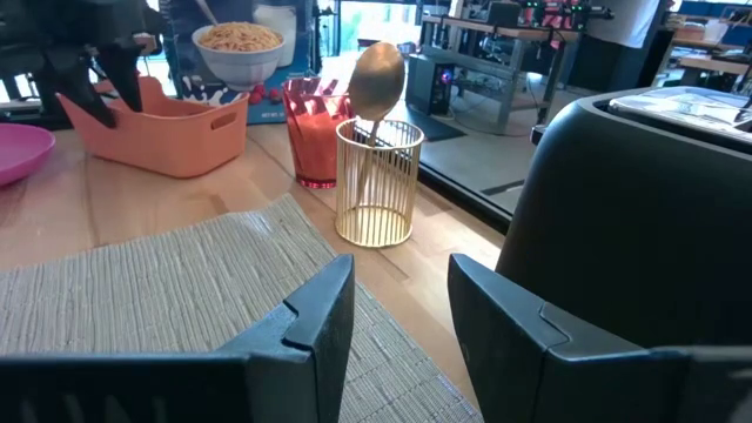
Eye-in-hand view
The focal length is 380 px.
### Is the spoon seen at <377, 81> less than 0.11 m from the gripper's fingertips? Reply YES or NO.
NO

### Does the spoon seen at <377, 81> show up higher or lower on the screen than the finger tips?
higher

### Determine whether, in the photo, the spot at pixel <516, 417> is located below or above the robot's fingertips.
below

